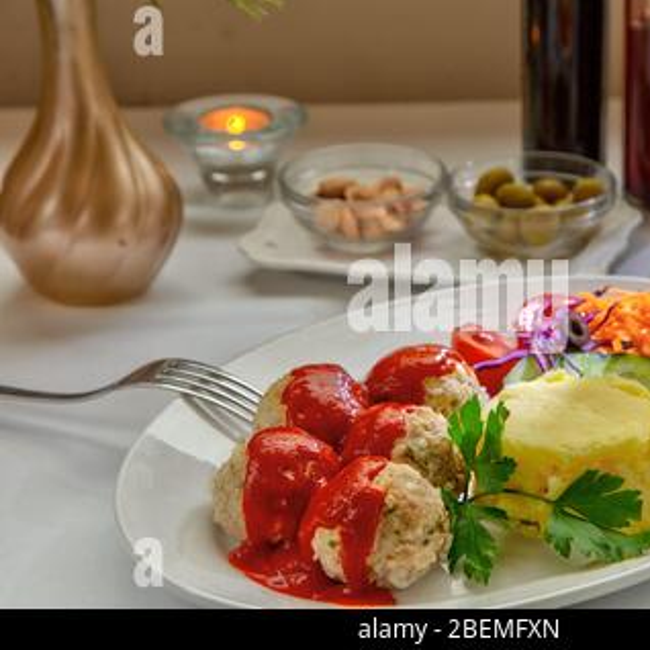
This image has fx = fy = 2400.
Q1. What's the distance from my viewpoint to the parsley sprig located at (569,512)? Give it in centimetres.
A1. It's 107 centimetres away.

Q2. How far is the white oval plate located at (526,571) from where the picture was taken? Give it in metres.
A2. Around 1.06 metres.

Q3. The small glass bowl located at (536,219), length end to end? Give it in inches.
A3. I'd guess 4 inches.

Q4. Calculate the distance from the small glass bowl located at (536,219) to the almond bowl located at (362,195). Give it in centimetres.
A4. Close to 11 centimetres.

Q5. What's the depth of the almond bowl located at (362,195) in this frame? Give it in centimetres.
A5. 140 centimetres.

